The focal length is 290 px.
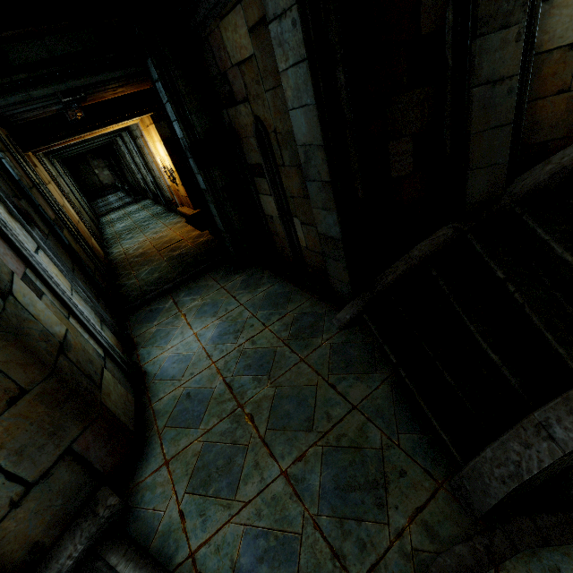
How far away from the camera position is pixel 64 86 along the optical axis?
169 inches

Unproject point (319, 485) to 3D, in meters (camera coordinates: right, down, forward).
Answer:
(0.29, 1.74, 2.50)

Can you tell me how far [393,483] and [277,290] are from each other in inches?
134

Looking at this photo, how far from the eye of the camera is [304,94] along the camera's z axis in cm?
276

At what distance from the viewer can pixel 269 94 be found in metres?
3.51

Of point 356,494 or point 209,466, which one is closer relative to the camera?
point 356,494

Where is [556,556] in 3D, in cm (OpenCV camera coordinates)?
(171, 171, 181)

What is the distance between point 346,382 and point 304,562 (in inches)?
62.2

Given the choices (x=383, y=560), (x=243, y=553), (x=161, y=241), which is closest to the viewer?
(x=383, y=560)

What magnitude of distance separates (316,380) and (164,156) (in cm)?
894

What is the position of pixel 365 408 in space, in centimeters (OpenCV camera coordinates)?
(82, 126, 295)

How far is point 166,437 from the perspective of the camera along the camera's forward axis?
3.34 metres

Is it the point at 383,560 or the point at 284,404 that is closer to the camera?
the point at 383,560

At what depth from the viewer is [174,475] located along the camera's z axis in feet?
9.63

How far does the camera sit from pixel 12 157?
17.7ft

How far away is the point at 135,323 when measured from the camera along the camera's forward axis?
18.6ft

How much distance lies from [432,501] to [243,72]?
4966mm

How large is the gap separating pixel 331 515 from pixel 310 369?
1.49 metres

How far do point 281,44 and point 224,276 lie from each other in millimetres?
4341

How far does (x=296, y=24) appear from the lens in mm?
2432

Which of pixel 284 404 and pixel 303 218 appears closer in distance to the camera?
pixel 284 404

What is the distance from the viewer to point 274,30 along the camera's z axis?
8.74 ft

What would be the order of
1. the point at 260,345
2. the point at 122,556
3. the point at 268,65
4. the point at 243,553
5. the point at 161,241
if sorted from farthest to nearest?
1. the point at 161,241
2. the point at 260,345
3. the point at 268,65
4. the point at 122,556
5. the point at 243,553
